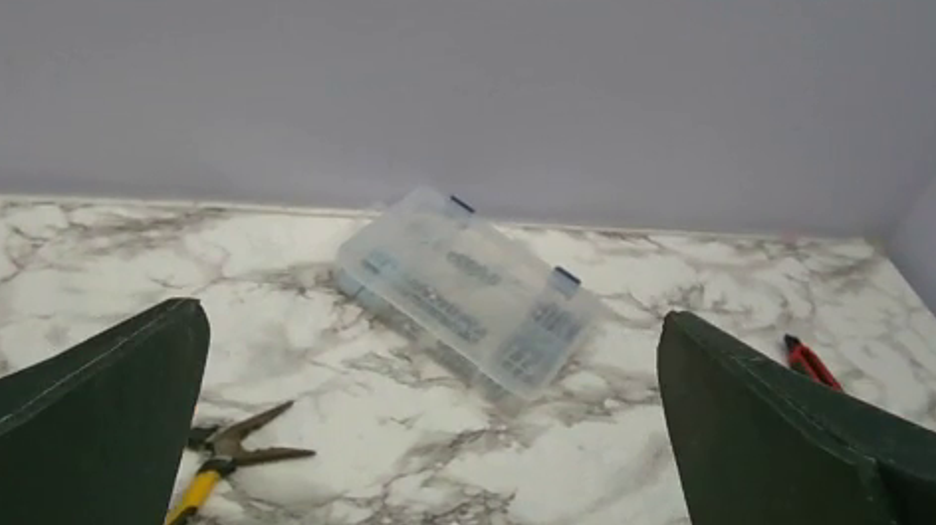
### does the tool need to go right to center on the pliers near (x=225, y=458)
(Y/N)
N

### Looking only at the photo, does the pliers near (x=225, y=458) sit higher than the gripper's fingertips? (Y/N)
N

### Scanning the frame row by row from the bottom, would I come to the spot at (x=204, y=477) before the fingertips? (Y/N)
Y

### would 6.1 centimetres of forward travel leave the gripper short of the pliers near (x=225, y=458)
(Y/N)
Y

